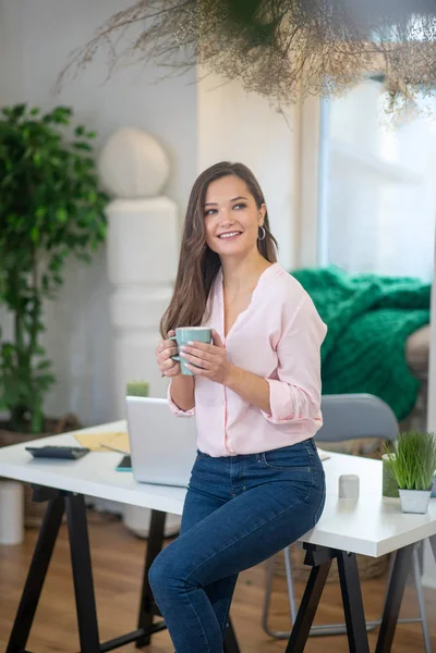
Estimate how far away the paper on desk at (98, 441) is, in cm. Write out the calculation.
Opposite edges: (76, 440), (129, 440)
True size ≈ 16.3 cm
Apparent size = 129 − 76 = 53 px
Focal length ≈ 990 px
Distance from the camera = focal length × true size / apparent size = 990 × 16.3 / 53 = 304.5 cm
